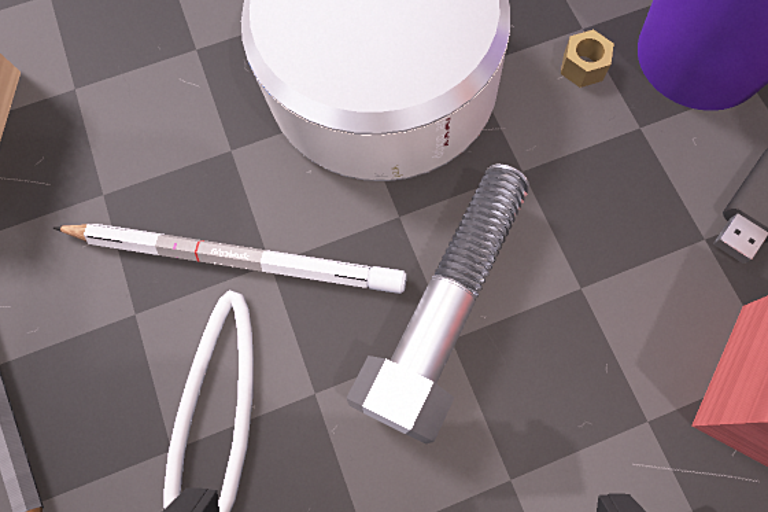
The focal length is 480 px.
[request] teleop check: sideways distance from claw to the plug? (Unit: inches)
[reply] Looks like 4.7 in to the right.
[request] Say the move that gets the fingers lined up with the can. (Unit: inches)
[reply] 0.4 in to the left and 4.0 in up, roughly.
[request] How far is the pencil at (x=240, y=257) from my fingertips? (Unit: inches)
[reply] roughly 3.9 in
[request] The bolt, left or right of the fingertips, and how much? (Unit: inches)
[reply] Something like 0.3 in to the right.
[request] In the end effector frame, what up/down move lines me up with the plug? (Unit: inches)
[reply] Jog 2.6 in up.
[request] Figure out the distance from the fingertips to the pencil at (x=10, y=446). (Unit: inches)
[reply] Something like 5.0 in.
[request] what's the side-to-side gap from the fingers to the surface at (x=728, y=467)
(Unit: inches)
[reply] 3.9 in to the right.
